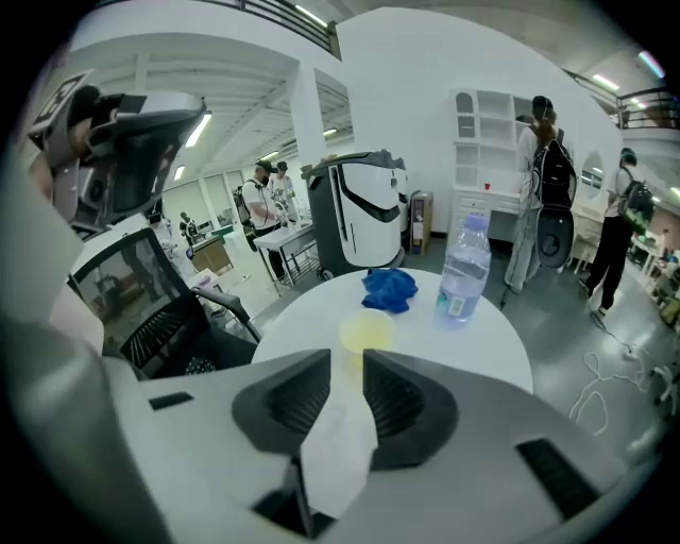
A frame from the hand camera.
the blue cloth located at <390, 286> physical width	102 millimetres
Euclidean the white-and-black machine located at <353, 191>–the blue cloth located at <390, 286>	876 millimetres
